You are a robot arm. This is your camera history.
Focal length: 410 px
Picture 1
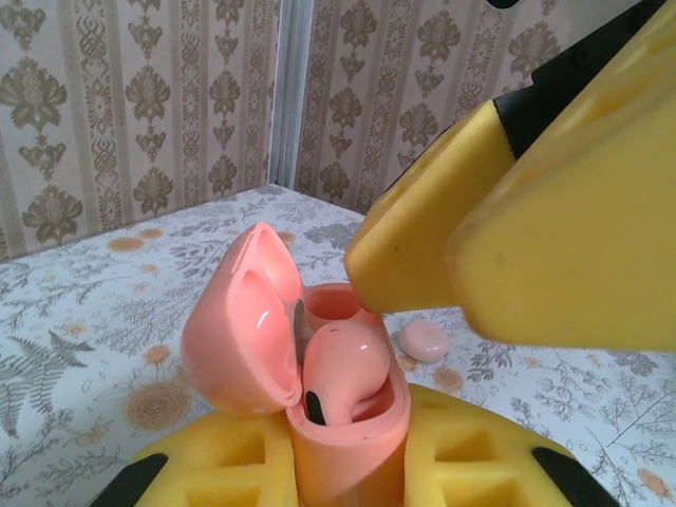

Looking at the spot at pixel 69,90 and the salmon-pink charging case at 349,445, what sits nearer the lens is the salmon-pink charging case at 349,445.
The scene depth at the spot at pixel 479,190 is 10 centimeters.
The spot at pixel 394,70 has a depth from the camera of 68 centimeters.
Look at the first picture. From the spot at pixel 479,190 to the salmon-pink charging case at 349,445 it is 7 centimeters.
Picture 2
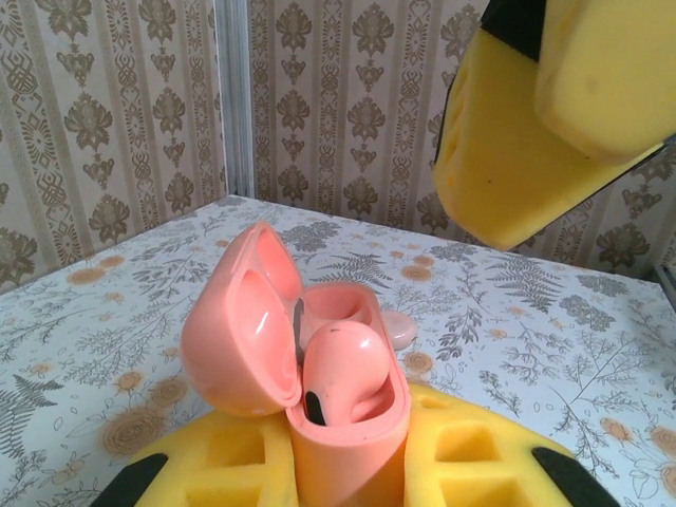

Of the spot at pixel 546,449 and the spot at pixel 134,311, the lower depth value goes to the spot at pixel 546,449.
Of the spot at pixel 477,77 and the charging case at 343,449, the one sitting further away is the spot at pixel 477,77.
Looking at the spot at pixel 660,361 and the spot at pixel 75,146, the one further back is the spot at pixel 75,146.
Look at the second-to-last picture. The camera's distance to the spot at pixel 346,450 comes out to 6 centimeters.
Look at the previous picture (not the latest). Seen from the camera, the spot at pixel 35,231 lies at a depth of 48 centimeters.
